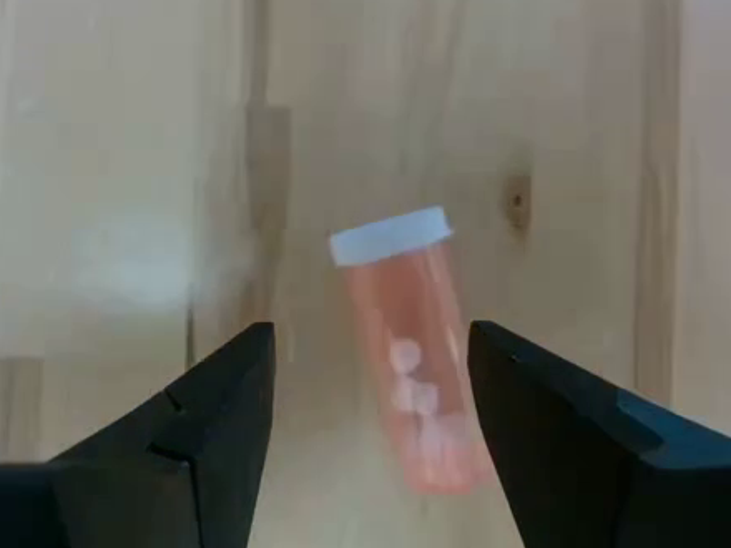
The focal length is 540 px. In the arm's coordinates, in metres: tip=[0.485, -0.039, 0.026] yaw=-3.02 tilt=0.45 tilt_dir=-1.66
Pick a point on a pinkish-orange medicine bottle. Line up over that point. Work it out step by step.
Pinkish-orange medicine bottle: pixel (391, 253)
Going straight down, the gripper lands at: (366, 340)
Error right in the picture ≈ 0.006 m
Error up in the picture ≈ 0.021 m
Picture right, in the arm's axes = (cos(yaw), sin(yaw)) = (cos(-3.02), sin(-3.02)) = (-0.993, -0.121)
Picture up, in the arm's axes = (-sin(yaw), cos(yaw)) = (0.121, -0.993)
Move = error right × picture right + error up × picture up = 0.006 × (-0.993, -0.121) + 0.021 × (0.121, -0.993) = (-0.003, -0.022) m
Goal = tip + move = (0.485, -0.039) + (-0.003, -0.022) = (0.482, -0.061) m
Length of the move = √((-0.003)² + (-0.022)²) = 0.022 m
Lined up before moving (within 0.02 m)? 0.022 ≥ 0.02, so no
